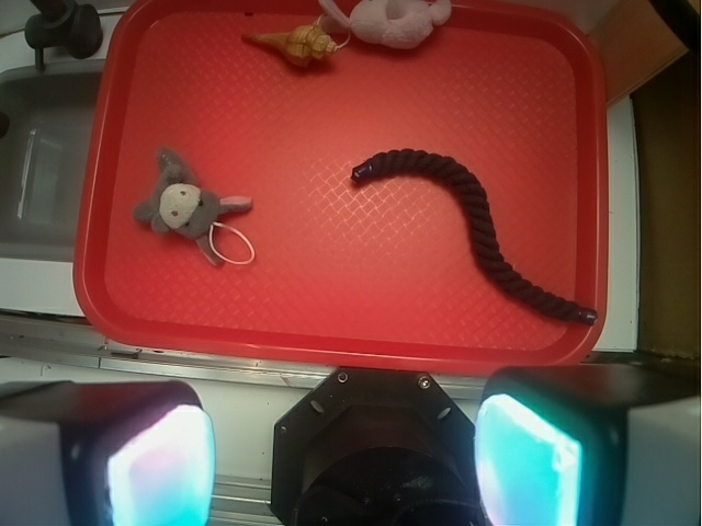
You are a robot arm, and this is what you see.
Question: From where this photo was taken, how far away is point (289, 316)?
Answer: ~0.278 m

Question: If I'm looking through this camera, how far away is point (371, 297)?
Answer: ~0.277 m

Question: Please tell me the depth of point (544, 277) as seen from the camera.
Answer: ~0.274 m

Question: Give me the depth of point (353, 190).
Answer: ~0.282 m

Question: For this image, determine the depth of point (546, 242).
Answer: ~0.276 m

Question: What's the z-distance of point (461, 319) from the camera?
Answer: ~0.274 m

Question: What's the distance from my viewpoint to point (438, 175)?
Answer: ~0.271 m

